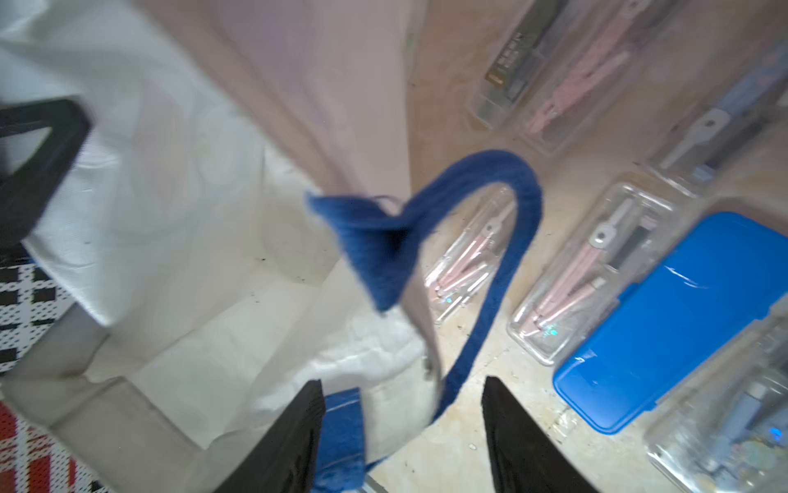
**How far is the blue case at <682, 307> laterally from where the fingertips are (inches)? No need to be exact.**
7 in to the right

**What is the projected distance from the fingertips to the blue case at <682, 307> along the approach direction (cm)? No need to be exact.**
approx. 8 cm

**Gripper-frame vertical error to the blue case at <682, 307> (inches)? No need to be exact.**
1 in down

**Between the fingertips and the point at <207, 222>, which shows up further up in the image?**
the point at <207, 222>

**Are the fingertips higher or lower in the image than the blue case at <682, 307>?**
lower

